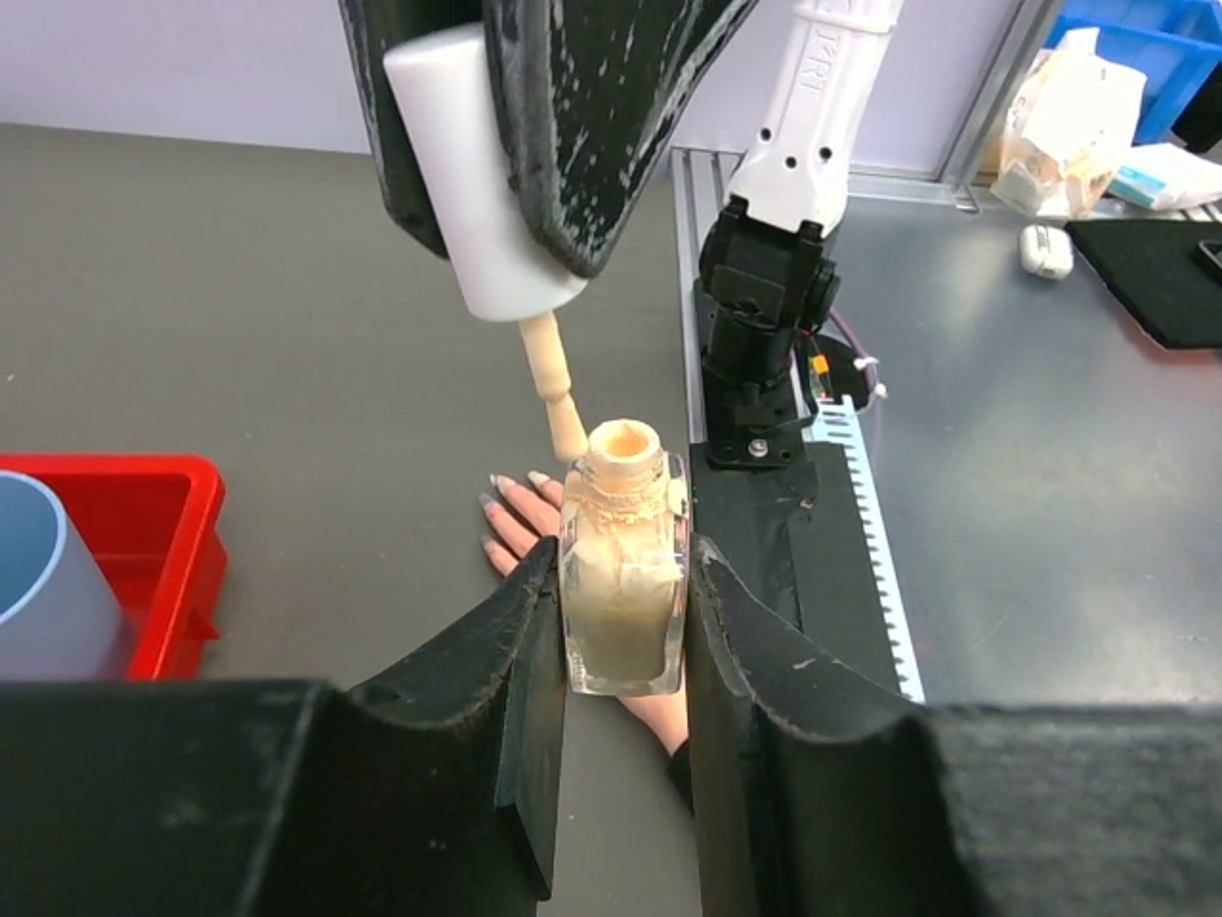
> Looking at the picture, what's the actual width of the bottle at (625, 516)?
20 millimetres
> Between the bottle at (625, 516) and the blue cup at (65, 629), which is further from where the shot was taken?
The blue cup
